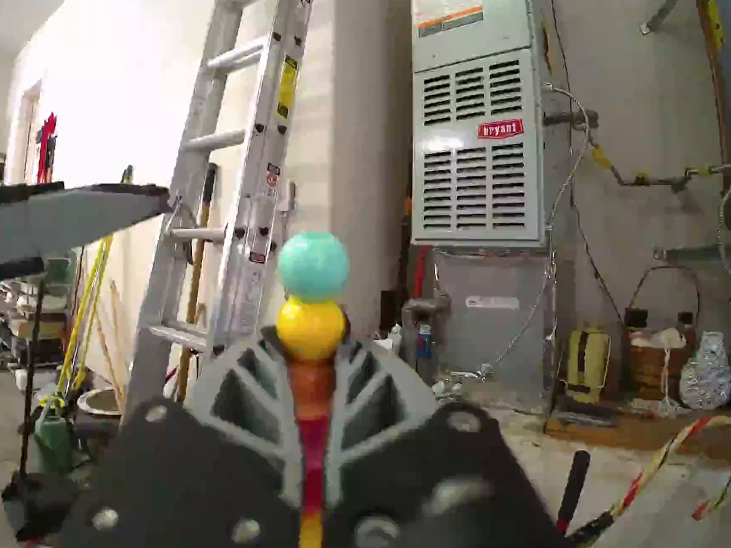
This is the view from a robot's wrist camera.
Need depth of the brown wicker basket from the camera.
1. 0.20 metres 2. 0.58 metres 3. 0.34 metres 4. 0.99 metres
4.
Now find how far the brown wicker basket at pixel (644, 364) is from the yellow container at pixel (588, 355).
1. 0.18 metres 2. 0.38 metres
1.
